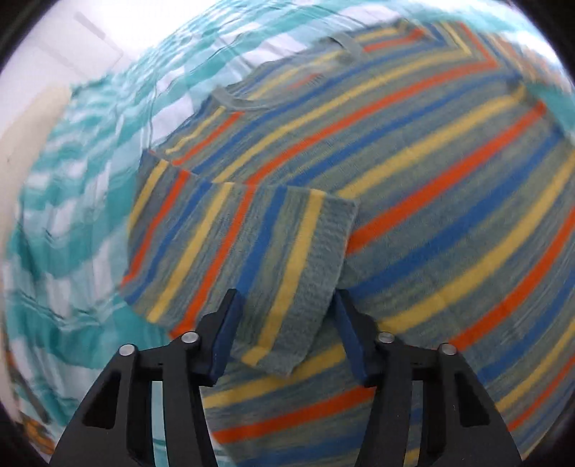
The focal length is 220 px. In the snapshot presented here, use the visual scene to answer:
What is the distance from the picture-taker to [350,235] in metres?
0.108

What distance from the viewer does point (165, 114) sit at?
9.46 inches

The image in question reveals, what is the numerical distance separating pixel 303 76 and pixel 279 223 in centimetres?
14.4

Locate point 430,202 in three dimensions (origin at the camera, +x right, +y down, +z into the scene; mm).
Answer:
(75, -19, 95)

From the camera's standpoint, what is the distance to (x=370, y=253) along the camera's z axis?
10.1cm

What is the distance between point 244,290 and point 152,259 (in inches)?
3.47

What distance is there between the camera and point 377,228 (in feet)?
0.338

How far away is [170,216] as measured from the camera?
158 mm

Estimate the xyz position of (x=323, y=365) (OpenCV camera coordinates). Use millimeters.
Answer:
(19, 61, 94)

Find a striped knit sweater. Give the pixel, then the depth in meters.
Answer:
(413, 201), 0.099 meters

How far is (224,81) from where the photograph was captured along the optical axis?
8.20 inches

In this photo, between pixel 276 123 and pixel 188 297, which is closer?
pixel 188 297

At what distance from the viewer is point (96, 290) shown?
20.1 cm

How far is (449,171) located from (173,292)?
188mm

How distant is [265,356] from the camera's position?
105mm

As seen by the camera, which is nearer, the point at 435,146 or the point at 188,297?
the point at 435,146

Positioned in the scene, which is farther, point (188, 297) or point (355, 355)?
point (188, 297)

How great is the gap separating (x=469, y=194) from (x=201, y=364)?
14.6 centimetres
